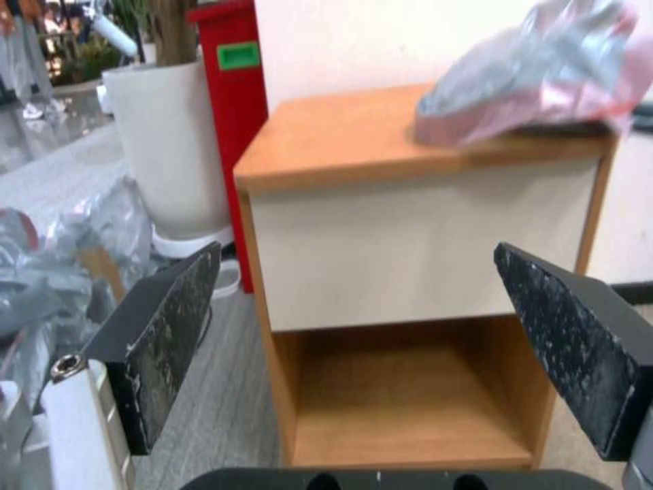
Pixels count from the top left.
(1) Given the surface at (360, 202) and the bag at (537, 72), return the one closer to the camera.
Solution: The bag at (537, 72).
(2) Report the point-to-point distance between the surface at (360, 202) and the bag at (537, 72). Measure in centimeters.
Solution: Around 17.7cm.
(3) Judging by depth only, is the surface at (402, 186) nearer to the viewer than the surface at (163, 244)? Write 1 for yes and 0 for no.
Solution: 1
